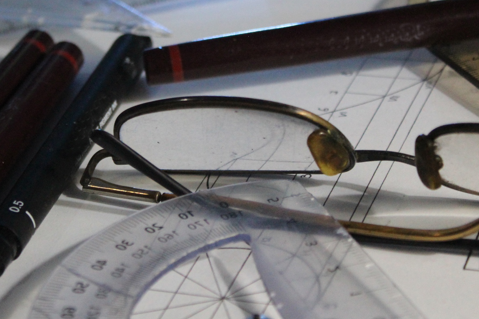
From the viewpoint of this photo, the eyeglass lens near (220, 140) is 23.6 centimeters away.
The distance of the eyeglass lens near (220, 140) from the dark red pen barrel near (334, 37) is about 5.1 centimeters.
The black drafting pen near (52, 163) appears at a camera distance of 23.1 centimeters.
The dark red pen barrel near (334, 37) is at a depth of 26.3 centimeters.
